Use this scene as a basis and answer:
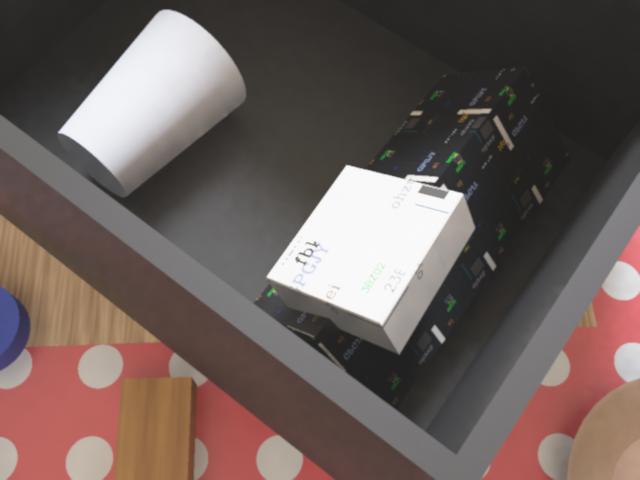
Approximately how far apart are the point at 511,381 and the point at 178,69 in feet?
0.988

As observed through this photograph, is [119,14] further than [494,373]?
Yes

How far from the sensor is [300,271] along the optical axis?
13.46 inches

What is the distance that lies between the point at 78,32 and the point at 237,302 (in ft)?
1.284

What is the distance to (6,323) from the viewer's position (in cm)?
42.2

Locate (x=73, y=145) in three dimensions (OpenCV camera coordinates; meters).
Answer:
(-0.153, -0.059, 0.428)

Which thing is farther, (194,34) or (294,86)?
(294,86)

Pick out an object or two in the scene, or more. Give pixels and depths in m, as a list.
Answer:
- box (374, 255): 0.330 m

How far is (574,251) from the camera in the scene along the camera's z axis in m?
0.275

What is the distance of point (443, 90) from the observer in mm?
442

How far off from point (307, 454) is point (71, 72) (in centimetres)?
32.8

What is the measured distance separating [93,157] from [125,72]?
0.057 m

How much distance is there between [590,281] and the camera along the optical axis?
0.225 m

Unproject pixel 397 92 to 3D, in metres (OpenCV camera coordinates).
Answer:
(0.058, -0.110, 0.514)

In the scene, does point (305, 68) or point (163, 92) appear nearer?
point (163, 92)

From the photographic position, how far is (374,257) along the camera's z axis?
0.329m

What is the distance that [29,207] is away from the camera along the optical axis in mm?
326

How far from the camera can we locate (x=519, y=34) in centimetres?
45.5
